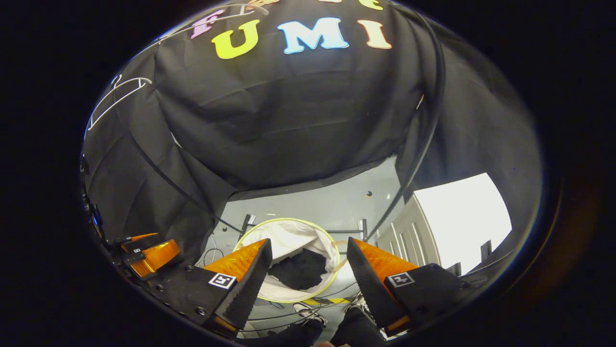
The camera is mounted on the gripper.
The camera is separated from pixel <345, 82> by 68cm.
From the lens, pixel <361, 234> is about 91cm away.
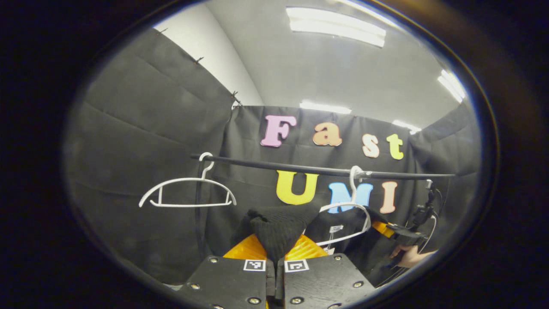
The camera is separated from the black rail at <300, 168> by 32cm.
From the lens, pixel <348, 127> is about 114cm away.
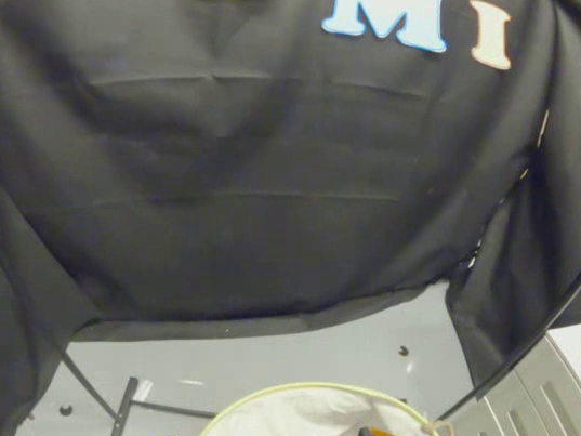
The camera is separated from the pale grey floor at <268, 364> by 94cm.
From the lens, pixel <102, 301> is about 102cm away.
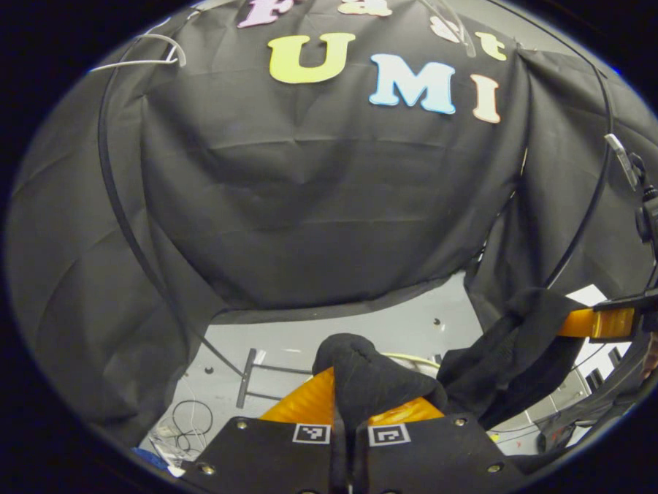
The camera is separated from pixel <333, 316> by 105cm.
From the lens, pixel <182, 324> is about 88cm away.
